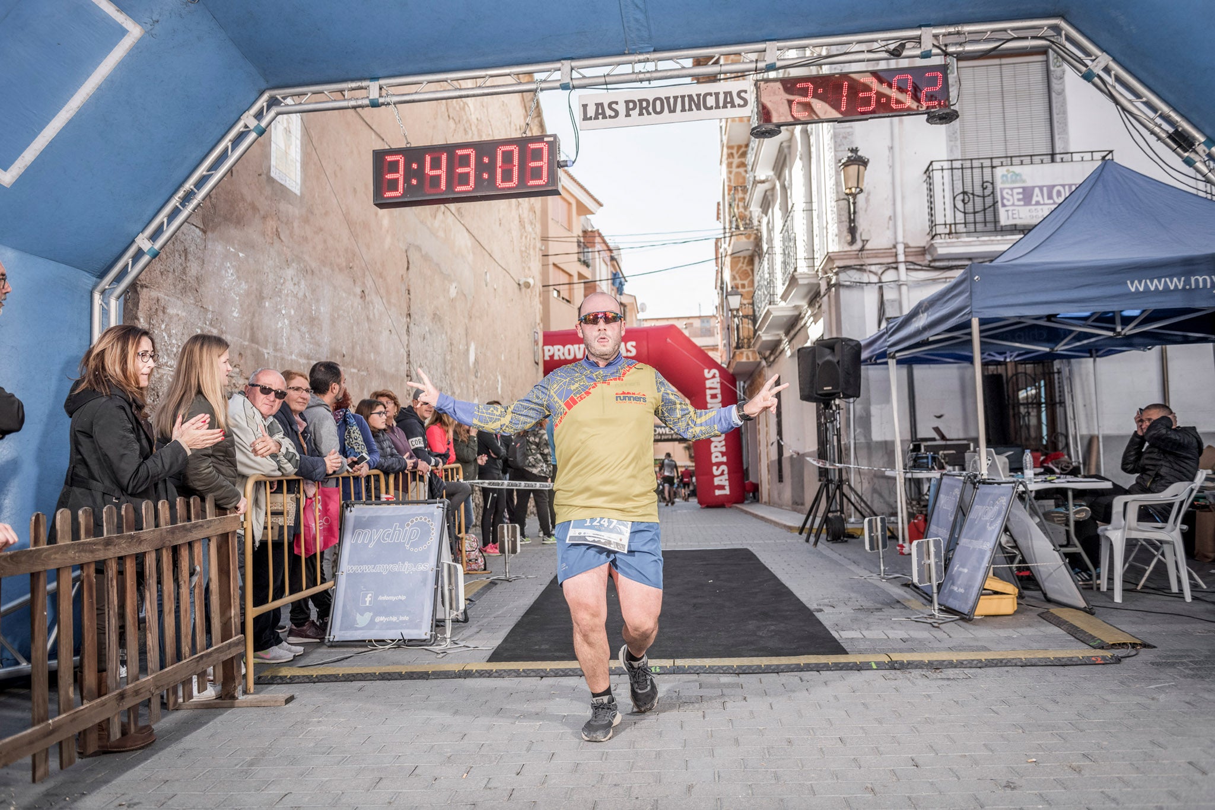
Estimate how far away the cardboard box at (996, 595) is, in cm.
649.6
